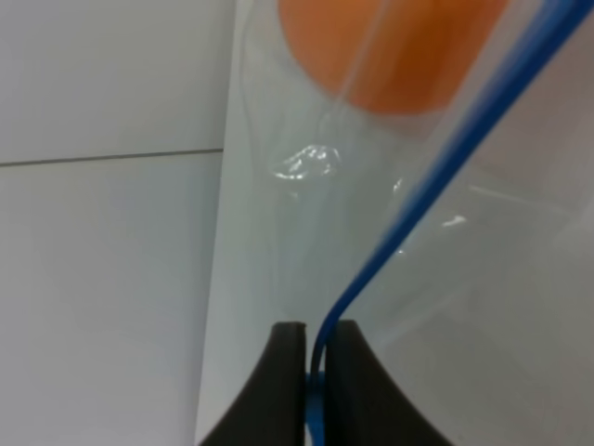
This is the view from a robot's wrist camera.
farther of point 27,310 and point 587,217 ... Point 27,310
point 40,209 depth (from camera) ... 418 millimeters
range to point 26,272 ... 451 millimeters
point 15,393 distance to camera ... 500 millimeters
